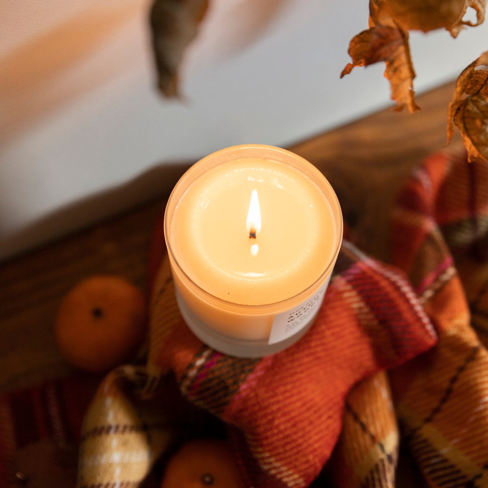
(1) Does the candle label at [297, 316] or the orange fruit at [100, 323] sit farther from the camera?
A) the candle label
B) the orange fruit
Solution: B)
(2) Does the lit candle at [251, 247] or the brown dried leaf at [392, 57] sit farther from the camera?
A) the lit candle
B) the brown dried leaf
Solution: A)
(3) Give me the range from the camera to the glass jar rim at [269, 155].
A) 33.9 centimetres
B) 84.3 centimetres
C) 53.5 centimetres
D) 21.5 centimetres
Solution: A)
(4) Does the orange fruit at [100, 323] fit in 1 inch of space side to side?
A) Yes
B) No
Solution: B)
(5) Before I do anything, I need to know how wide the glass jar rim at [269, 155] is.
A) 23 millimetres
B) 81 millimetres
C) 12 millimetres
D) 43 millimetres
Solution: B)
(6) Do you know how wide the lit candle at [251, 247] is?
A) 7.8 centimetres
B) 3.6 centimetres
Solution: A)
